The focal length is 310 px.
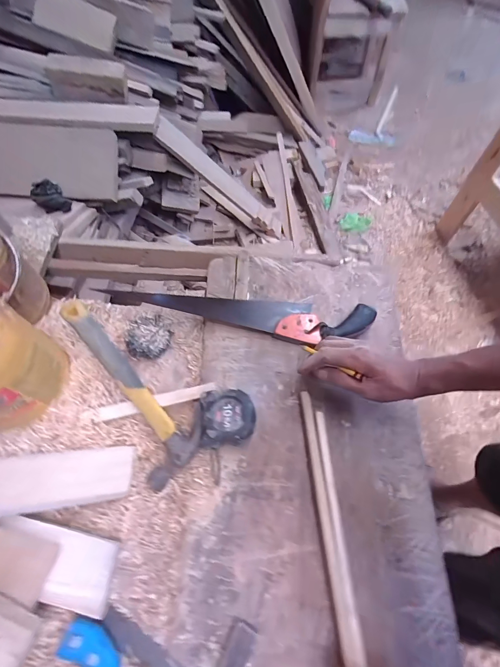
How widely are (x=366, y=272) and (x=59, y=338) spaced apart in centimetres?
60.6

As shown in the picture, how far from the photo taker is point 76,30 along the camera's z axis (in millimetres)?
954

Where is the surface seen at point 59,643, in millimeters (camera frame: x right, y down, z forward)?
(-231, 376, 376)

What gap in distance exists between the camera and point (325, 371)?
1.442 ft

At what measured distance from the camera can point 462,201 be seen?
150.9 centimetres

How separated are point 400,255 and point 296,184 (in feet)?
2.065

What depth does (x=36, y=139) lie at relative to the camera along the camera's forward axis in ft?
2.753

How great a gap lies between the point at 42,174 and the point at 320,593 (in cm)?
117.0

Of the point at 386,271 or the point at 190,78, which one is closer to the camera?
the point at 190,78

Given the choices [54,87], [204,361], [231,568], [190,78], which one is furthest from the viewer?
[190,78]

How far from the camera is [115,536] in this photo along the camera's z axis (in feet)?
1.416

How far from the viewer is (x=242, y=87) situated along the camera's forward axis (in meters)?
1.509

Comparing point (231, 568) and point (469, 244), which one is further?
point (469, 244)

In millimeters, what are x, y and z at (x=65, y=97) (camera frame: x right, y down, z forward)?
(-543, -697, 912)

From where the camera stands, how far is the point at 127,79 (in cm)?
93.8

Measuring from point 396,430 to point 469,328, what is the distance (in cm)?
117.1

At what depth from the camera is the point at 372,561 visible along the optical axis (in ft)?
1.351

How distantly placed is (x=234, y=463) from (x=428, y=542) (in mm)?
284

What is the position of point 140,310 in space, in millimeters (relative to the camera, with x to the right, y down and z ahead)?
(-215, -45, 608)

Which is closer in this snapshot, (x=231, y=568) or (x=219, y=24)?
(x=231, y=568)

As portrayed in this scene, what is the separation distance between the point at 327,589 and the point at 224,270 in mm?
527

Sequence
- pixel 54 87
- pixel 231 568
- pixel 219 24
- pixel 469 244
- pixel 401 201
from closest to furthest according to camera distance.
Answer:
pixel 231 568 → pixel 54 87 → pixel 219 24 → pixel 469 244 → pixel 401 201

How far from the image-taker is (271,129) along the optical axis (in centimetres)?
176.1
